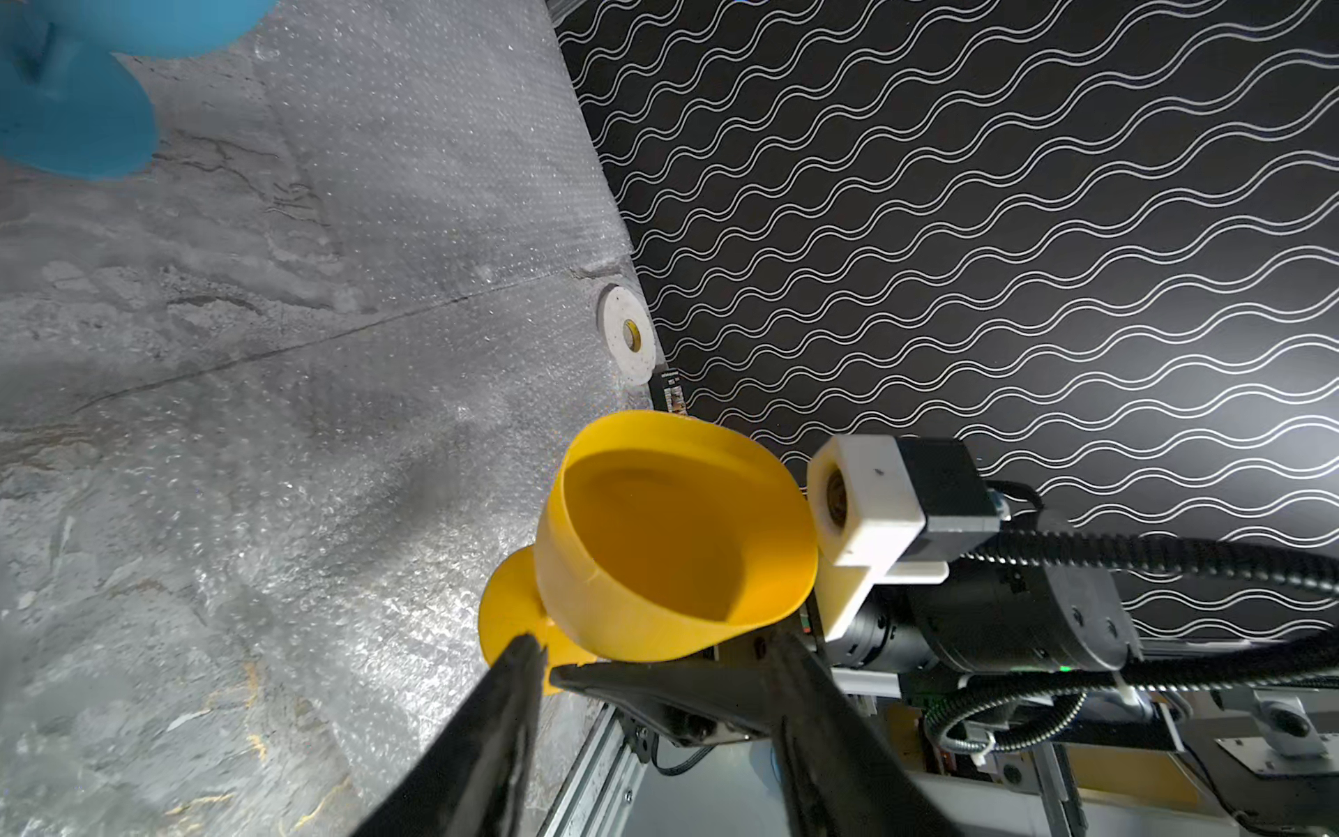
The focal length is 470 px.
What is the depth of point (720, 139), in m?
0.63
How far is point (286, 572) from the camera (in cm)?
26.0
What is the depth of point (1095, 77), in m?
0.47
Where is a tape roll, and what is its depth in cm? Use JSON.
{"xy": [621, 315], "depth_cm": 60.9}
